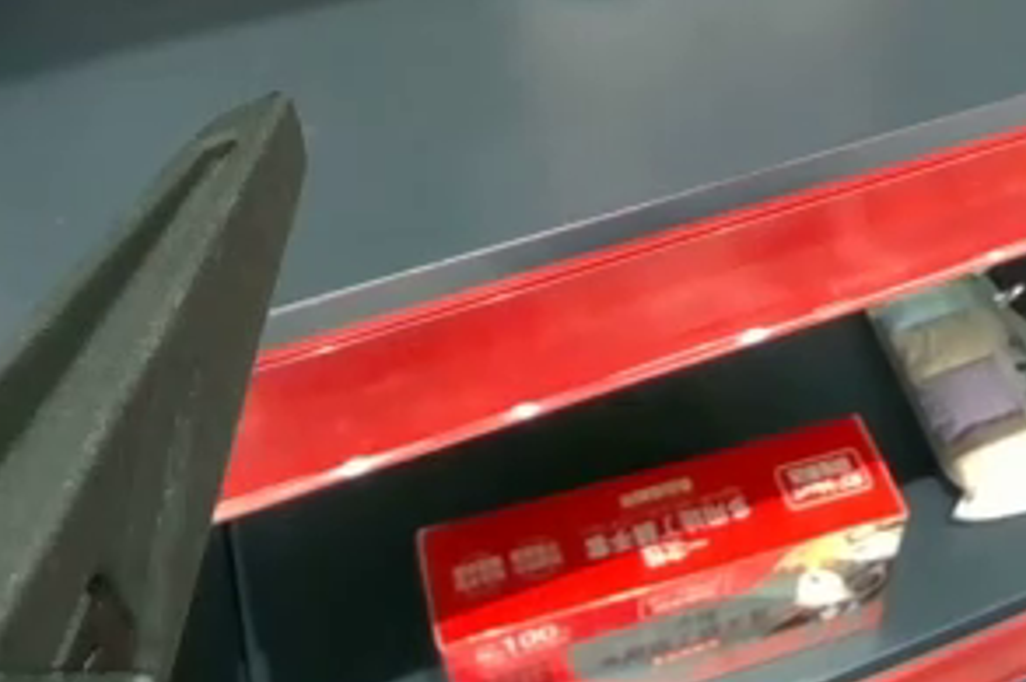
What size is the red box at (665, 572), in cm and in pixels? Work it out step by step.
Actual size ≈ 24.2 cm
Opposite edges: (437, 644), (899, 500)
Apparent size = √((899 − 437)² + (644 − 500)²) = 484 px
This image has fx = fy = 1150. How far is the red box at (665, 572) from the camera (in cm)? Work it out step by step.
Distance from the camera = focal length × actual size / apparent size = 1150 × 24.2 / 484 = 57.5 cm
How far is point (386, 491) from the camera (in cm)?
76.0
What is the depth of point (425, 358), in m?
0.309
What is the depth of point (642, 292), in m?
0.323
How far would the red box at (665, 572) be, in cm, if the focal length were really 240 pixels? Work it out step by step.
Distance from the camera = focal length × actual size / apparent size = 240 × 24.2 / 484 = 12.0 cm
